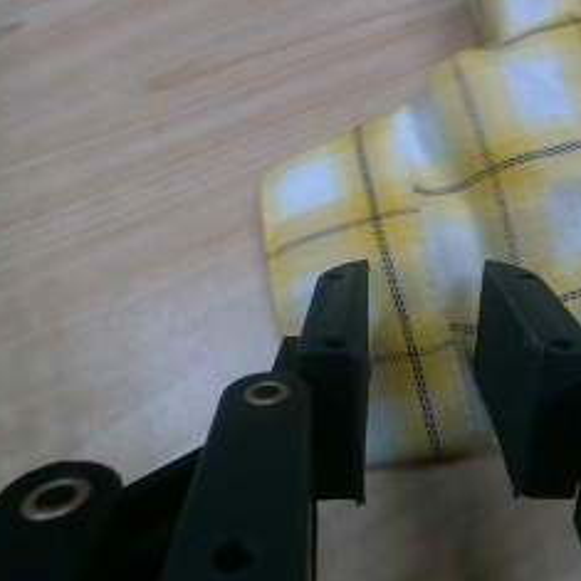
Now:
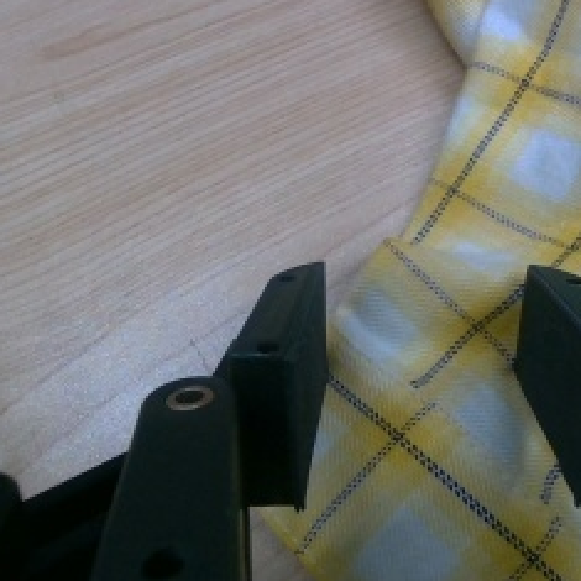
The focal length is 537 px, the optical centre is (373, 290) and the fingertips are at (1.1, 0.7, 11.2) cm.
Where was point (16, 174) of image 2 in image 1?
[112, 205]
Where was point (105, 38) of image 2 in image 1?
[206, 70]
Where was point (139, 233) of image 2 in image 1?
[219, 275]
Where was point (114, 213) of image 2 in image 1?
[197, 253]
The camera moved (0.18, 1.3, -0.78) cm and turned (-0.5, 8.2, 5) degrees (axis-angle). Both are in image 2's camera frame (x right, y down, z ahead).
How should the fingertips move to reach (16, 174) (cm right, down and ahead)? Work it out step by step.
In image 1: (112, 205)
Lens distortion: small
With the camera's turn undone = (112, 205) rotated by (0.5, -8.2, -5) degrees = (1, 221)
Shift in y = 221 - 174 = 47 px
Pixels from centre = 221 - 290 = -69 px
Depth = (focal length * move down - pixels from centre * move ahead) / shift = (537 * 1.3 - (-69) * (-0.78)) / 47 = (698.1 - 53.82) / 47 = 644.28 / 47 = 13.7 cm
Right of the camera = (x - centre x) * depth / focal length = (16 - 373) * 13.7 / 537 = -9.1 cm
Down from the camera = (y - centre y) * depth / focal length = (174 - 290) * 13.7 / 537 = -3.0 cm
From the fingertips = (right, down, depth) - fingertips = (-9.1, -3.0, 13.7) - (1.1, 0.7, 11.2) = (-10.2, -3.7, 2.5) cm
If I closed now, would that point be between the fingertips? no
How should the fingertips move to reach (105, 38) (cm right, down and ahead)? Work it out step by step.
In image 1: (206, 70)
Lens distortion: small
With the camera's turn undone = (206, 70) rotated by (0.5, -8.2, -5) degrees = (96, 71)
Shift in y = 71 - 38 = 33 px
Pixels from centre = 71 - 290 = -219 px
Depth = (focal length * move down - pixels from centre * move ahead) / shift = (537 * 1.3 - (-219) * (-0.78)) / 33 = (698.1 - 170.82) / 33 = 527.28 / 33 = 16.0 cm
Right of the camera = (x - centre x) * depth / focal length = (105 - 373) * 16.0 / 537 = -8.0 cm
Down from the camera = (y - centre y) * depth / focal length = (38 - 290) * 16.0 / 537 = -7.5 cm
From the fingertips = (right, down, depth) - fingertips = (-8.0, -7.5, 16.0) - (1.1, 0.7, 11.2) = (-9.1, -8.2, 4.8) cm
If I closed now, would that point be between the fingertips? no
